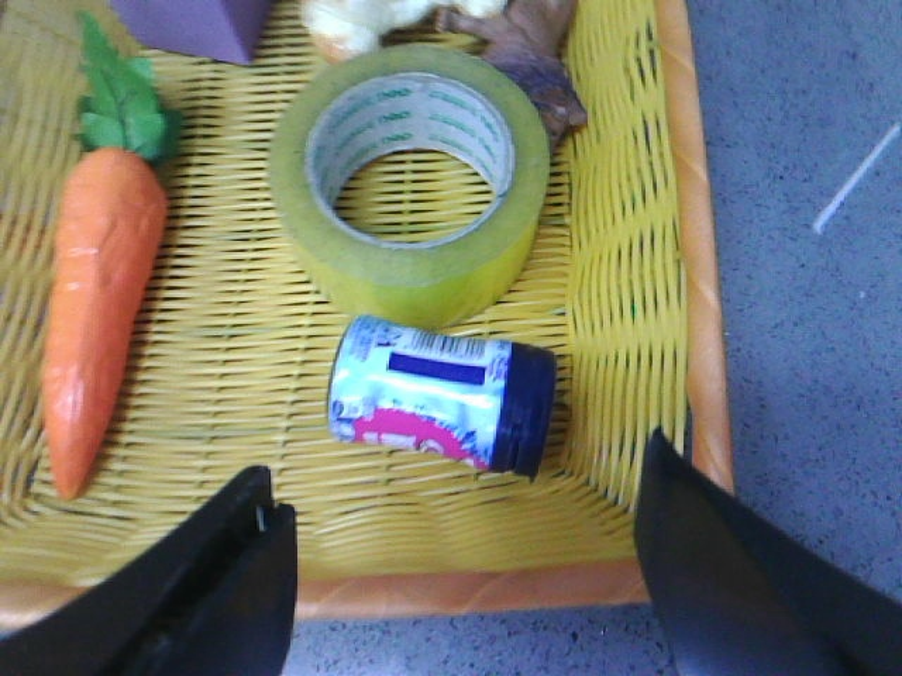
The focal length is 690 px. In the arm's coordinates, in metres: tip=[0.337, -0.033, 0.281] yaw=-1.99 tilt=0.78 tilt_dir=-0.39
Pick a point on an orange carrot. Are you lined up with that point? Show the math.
Orange carrot: pixel (110, 218)
Where the gripper would land if lowered vertically: (475, 566)
Offset right in the image ≈ -0.144 m
Offset up in the image ≈ 0.138 m
Image right, in the arm's axes = (cos(yaw), sin(yaw)) = (cos(-1.99), sin(-1.99)) = (-0.407, -0.913)
Image up, in the arm's axes = (-sin(yaw), cos(yaw)) = (0.913, -0.407)
Move = offset right × image right + offset up × image up = -0.144 × (-0.407, -0.913) + 0.138 × (0.913, -0.407) = (0.185, 0.075) m
Target = tip + move = (0.337, -0.033) + (0.185, 0.075) = (0.522, 0.042) m
Distance to move = √(0.185² + 0.075²) = 0.200 m
Lined up (within 0.02 m)? 0.200 ≥ 0.02, so no
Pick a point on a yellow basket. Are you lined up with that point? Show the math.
Yellow basket: pixel (405, 531)
Where the gripper would land if lowered vertically: (475, 566)
Offset right in the image ≈ -0.025 m
Offset up in the image ≈ 0.014 m
Image right, in the arm's axes = (cos(yaw), sin(yaw)) = (cos(-1.99), sin(-1.99)) = (-0.407, -0.913)
Image up, in the arm's axes = (-sin(yaw), cos(yaw)) = (0.913, -0.407)
Move = offset right × image right + offset up × image up = -0.025 × (-0.407, -0.913) + 0.014 × (0.913, -0.407) = (0.023, 0.017) m
Target = tip + move = (0.337, -0.033) + (0.023, 0.017) = (0.360, -0.016) m
Distance to move = √(0.023² + 0.017²) = 0.029 m
Lined up (within 0.02 m)? 0.029 ≥ 0.02, so no
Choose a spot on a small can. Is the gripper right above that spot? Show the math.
Small can: pixel (471, 400)
Where the gripper would land if lowered vertically: (475, 566)
Offset right in the image ≈ 0.000 m
Offset up in the image ≈ 0.054 m
Image right, in the arm's axes = (cos(yaw), sin(yaw)) = (cos(-1.99), sin(-1.99)) = (-0.407, -0.913)
Image up, in the arm's axes = (-sin(yaw), cos(yaw)) = (0.913, -0.407)
Move = offset right × image right + offset up × image up = 0.000 × (-0.407, -0.913) + 0.054 × (0.913, -0.407) = (0.049, -0.022) m
Target = tip + move = (0.337, -0.033) + (0.049, -0.022) = (0.386, -0.055) m
Distance to move = √(0.049² + (-0.022)²) = 0.054 m
Lined up (within 0.02 m)? 0.054 ≥ 0.02, so no
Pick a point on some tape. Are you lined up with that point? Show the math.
Tape: pixel (405, 97)
Where the gripper would land if lowered vertically: (475, 566)
Offset right in the image ≈ -0.024 m
Offset up in the image ≈ 0.191 m
Image right, in the arm's axes = (cos(yaw), sin(yaw)) = (cos(-1.99), sin(-1.99)) = (-0.407, -0.913)
Image up, in the arm's axes = (-sin(yaw), cos(yaw)) = (0.913, -0.407)
Move = offset right × image right + offset up × image up = -0.024 × (-0.407, -0.913) + 0.191 × (0.913, -0.407) = (0.184, -0.056) m
Target = tip + move = (0.337, -0.033) + (0.184, -0.056) = (0.521, -0.089) m
Distance to move = √(0.184² + (-0.056)²) = 0.192 m
Lined up (within 0.02 m)? 0.192 ≥ 0.02, so no
